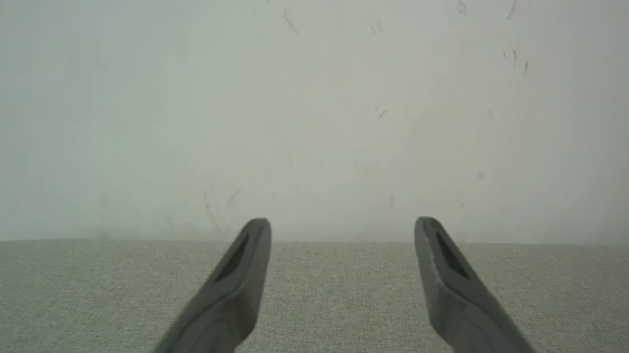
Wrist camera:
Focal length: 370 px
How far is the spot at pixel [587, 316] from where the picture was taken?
The camera is 29 centimeters from the spot at pixel [587, 316].
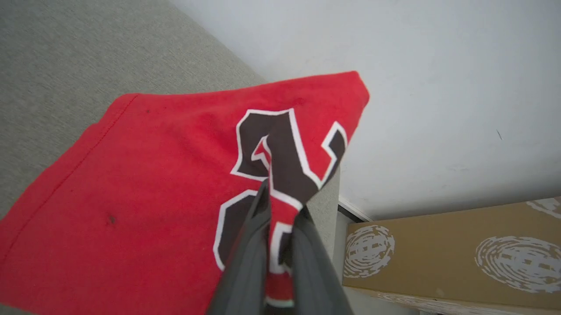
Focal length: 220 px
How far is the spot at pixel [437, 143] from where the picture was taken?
The camera is 54 centimeters from the spot at pixel [437, 143].
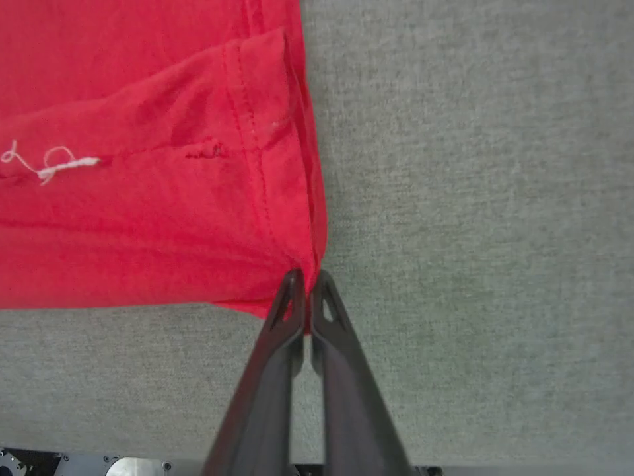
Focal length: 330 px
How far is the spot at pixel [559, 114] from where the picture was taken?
The camera is 10 centimeters from the spot at pixel [559, 114].
